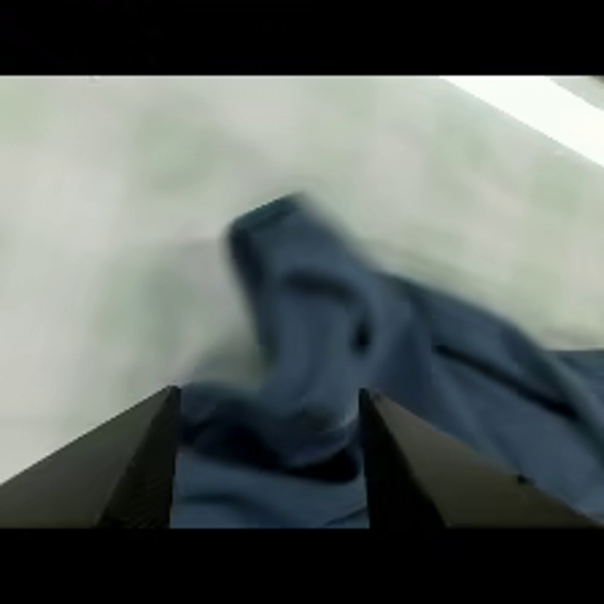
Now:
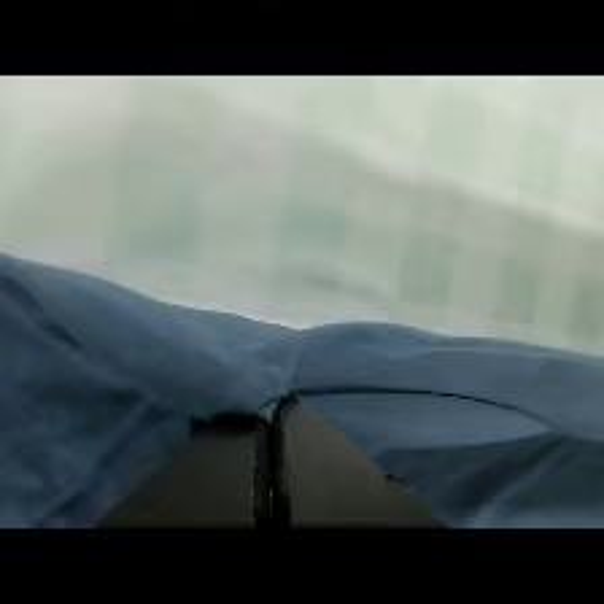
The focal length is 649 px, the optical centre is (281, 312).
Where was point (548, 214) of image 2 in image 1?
out of view
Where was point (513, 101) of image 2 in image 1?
out of view
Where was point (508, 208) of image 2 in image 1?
out of view
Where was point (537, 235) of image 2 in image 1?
out of view
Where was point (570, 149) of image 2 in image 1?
out of view
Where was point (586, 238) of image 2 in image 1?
out of view
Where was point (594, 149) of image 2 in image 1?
out of view
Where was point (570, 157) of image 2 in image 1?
out of view
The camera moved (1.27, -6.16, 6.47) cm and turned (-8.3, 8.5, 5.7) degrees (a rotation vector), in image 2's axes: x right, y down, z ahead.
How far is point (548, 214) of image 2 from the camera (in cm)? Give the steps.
In image 1: out of view, so can't triangulate
Estimated depth ≈ 39.5 cm
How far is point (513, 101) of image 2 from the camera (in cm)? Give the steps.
In image 1: out of view, so can't triangulate
Estimated depth ≈ 36.7 cm
